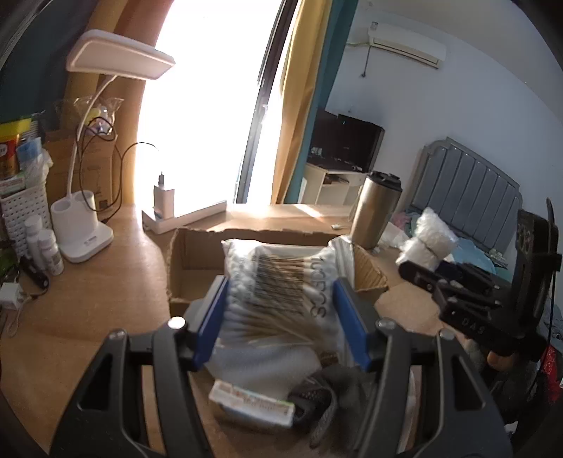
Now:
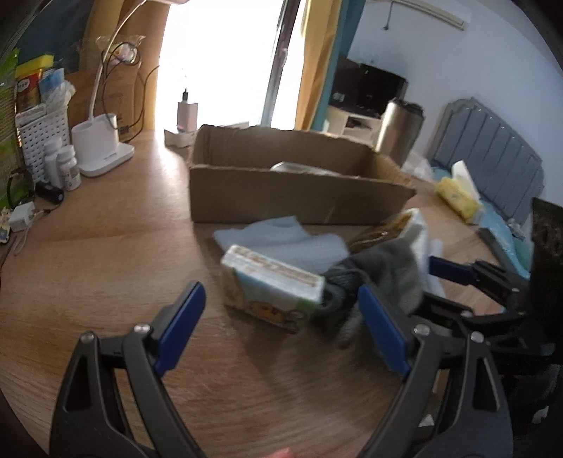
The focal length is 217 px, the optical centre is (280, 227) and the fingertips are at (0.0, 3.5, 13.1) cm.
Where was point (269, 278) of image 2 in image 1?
[249, 410]
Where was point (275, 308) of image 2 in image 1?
[256, 426]
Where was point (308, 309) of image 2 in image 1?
[282, 428]
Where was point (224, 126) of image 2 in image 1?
[199, 231]
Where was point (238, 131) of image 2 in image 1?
[214, 235]
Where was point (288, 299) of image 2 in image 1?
[266, 423]
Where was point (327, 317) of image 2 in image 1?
[300, 424]
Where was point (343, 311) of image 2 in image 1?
[314, 419]
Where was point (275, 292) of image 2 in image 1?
[255, 420]
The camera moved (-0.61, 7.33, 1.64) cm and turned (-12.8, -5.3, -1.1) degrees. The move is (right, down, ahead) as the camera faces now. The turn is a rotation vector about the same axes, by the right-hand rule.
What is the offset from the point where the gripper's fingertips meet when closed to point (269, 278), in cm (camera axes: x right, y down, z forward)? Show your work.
In image 1: (249, 410)
Lens distortion: too large to triangulate
Depth ≈ 12.5 cm
Right of the camera = (x − centre x) × depth ÷ focal length = (269 − 280) × 12.5 ÷ 217 = -0.6 cm
Down from the camera = (y − centre y) × depth ÷ focal length = (278 − 227) × 12.5 ÷ 217 = 2.9 cm
From the fingertips = (right, down, depth) − fingertips = (-0.6, 2.9, 12.5) − (0.0, 3.5, 13.1) = (-0.6, -0.6, -0.6) cm
Is that point where the fingertips would close? yes
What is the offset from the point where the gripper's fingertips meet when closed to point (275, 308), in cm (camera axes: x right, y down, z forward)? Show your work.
In image 1: (256, 426)
Lens distortion: too large to triangulate
Depth ≈ 13.0 cm
Right of the camera ≈ -0.3 cm
Down from the camera ≈ 5.1 cm
From the fingertips = (right, down, depth) − fingertips = (-0.3, 5.1, 13.0) − (0.0, 3.5, 13.1) = (-0.3, 1.6, -0.1) cm
Is that point where the fingertips would close? maybe
